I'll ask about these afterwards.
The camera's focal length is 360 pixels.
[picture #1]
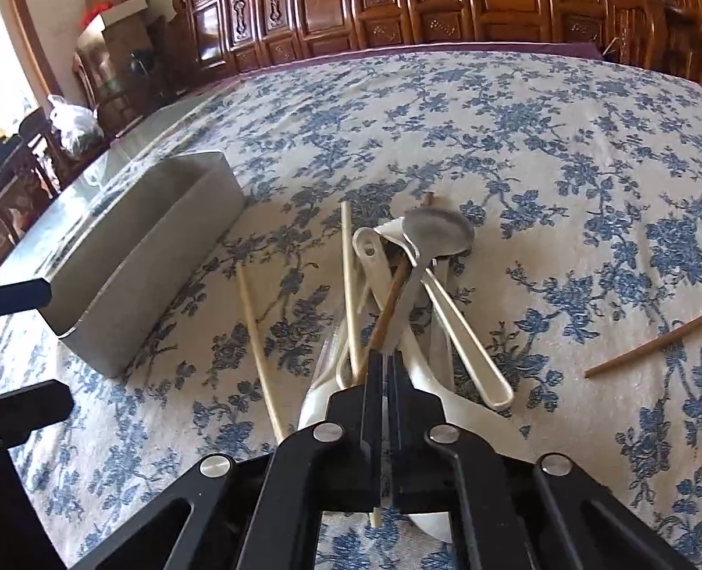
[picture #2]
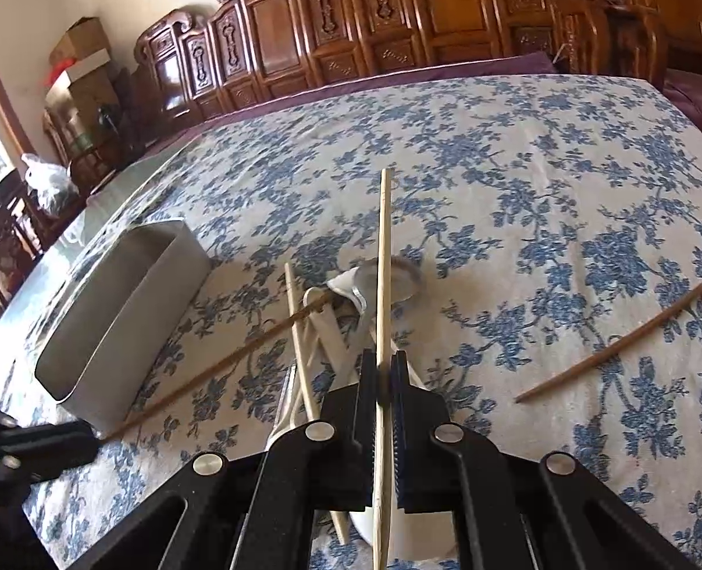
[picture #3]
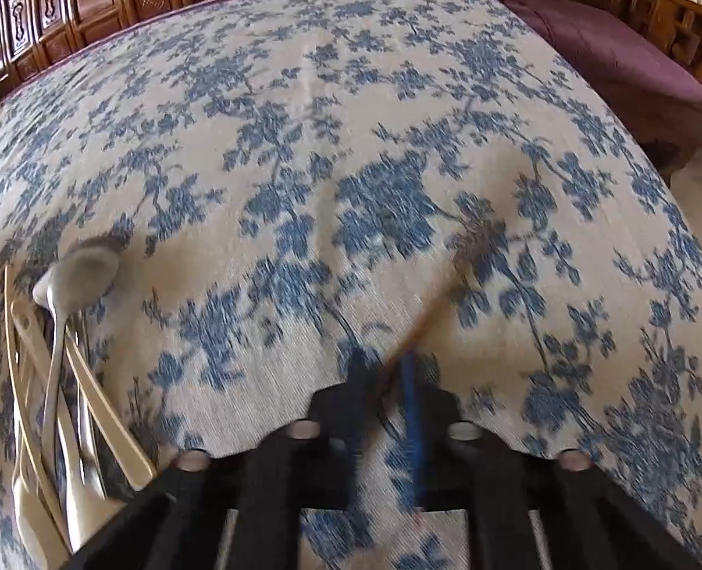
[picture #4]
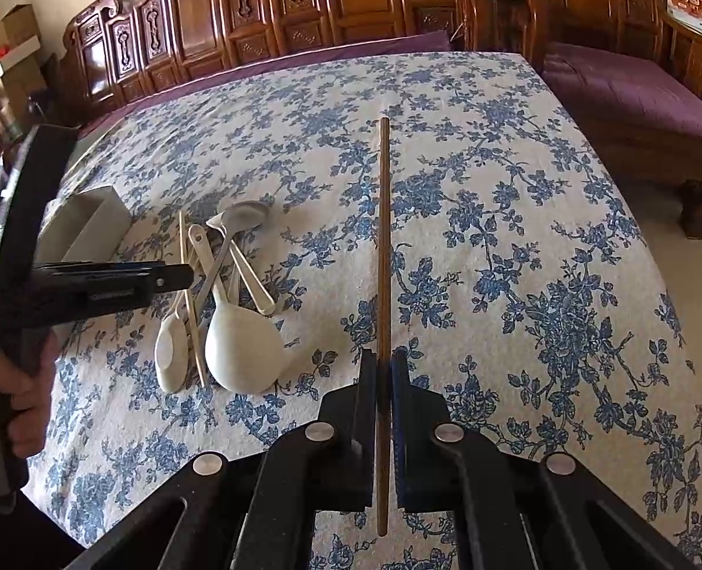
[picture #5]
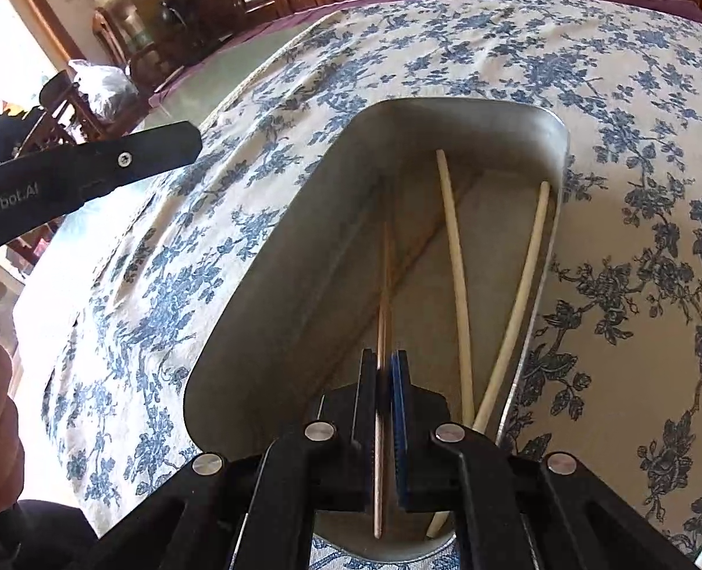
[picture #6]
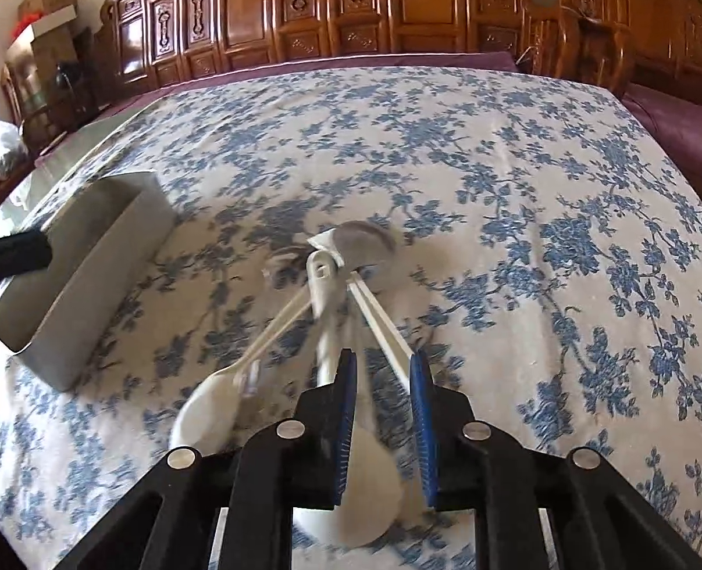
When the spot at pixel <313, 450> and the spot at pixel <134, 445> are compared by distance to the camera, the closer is the spot at pixel <313, 450>.
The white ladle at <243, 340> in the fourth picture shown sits 219 millimetres from the camera.
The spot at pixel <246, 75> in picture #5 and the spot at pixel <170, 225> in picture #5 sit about 330 millimetres from each other.
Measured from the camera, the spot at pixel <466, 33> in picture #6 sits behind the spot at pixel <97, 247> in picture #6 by 705 millimetres.
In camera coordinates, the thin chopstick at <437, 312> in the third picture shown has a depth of 138 millimetres.
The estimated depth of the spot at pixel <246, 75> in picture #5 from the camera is 493 millimetres.
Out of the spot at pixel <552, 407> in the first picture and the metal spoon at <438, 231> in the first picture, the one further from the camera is the metal spoon at <438, 231> in the first picture.
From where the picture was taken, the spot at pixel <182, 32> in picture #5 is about 1252 millimetres away.
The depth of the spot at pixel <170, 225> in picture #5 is 316 millimetres.
